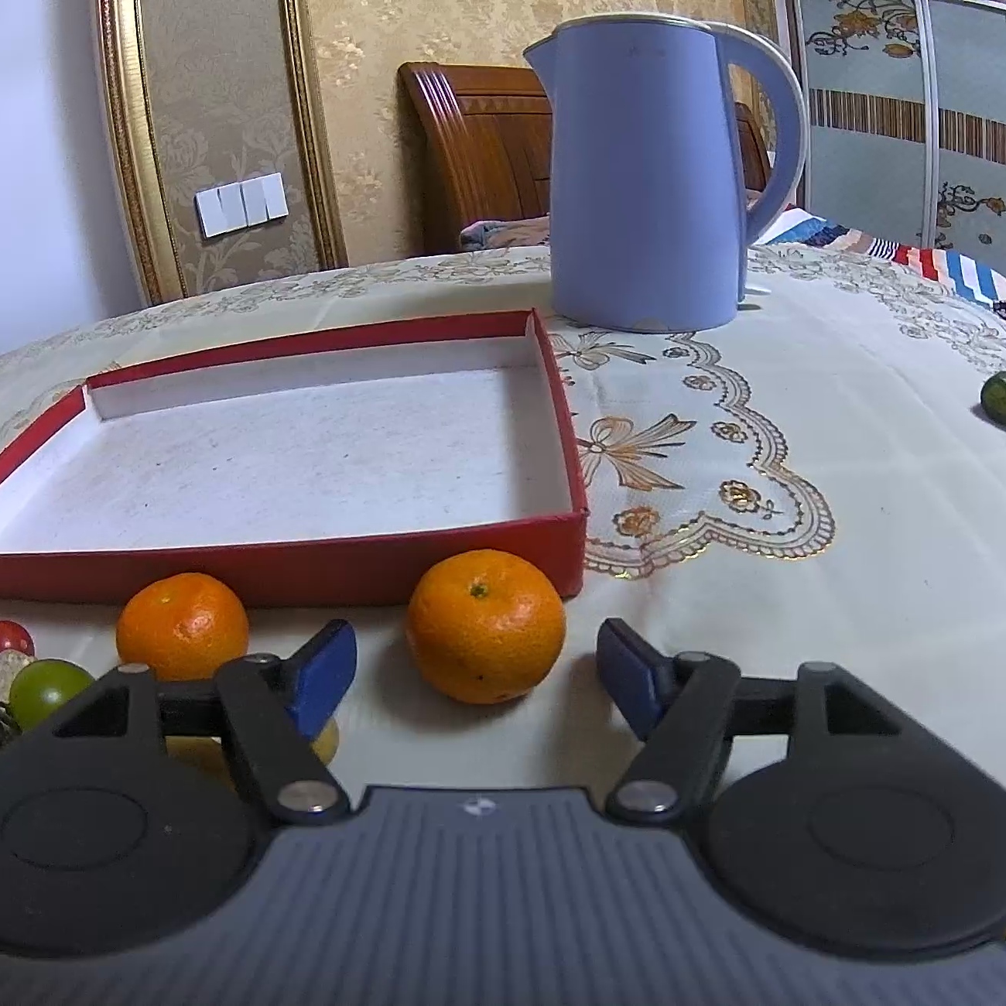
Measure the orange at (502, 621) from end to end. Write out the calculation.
Real span: about 4.3 cm
Edges: (411, 652), (562, 602)
Apparent span = sqrt((562 - 411)^2 + (652 - 602)^2) = 159 px
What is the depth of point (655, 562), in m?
0.19
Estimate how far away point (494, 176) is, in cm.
118.5
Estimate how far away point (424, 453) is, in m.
0.27
